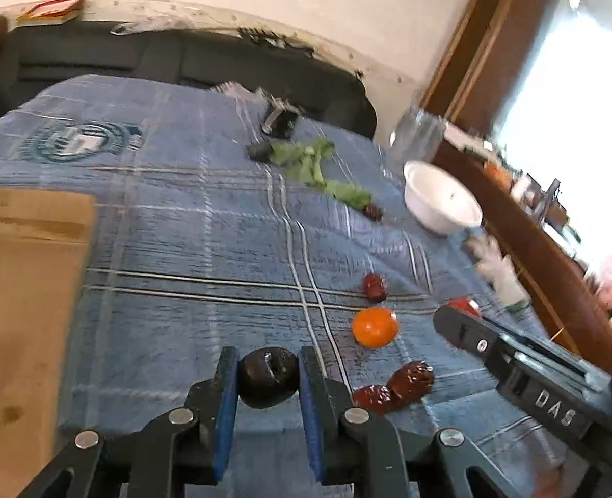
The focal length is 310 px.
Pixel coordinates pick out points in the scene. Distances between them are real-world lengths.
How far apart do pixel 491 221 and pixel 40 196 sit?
0.98 meters

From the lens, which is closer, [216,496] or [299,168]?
[216,496]

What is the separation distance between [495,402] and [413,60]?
165.8 centimetres

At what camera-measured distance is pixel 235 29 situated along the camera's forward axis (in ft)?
3.68

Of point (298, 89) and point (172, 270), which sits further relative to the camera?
point (298, 89)

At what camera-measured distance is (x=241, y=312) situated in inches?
8.03

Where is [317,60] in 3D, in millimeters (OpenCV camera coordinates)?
(73, -844, 1226)

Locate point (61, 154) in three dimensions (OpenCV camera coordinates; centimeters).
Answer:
(-25.6, -10.8, 24.9)

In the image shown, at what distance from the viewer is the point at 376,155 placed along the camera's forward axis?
24.11 inches

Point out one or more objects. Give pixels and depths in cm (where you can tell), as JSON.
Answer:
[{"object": "wooden ledge", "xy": [540, 257]}, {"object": "red date", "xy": [373, 286], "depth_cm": 26.8}, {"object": "orange fruit", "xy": [375, 327], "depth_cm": 21.3}, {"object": "blue plaid cloth", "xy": [189, 247], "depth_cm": 22.9}]

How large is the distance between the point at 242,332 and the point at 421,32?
1734mm

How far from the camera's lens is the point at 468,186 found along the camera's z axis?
3.064 ft

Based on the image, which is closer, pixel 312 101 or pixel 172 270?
pixel 172 270

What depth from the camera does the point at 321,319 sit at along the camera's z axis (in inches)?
9.07

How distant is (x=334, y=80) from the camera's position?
123.0 cm

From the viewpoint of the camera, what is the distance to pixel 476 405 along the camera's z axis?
0.22 metres

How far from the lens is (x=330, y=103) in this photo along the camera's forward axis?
49.71 inches

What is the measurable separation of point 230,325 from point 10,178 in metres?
0.24
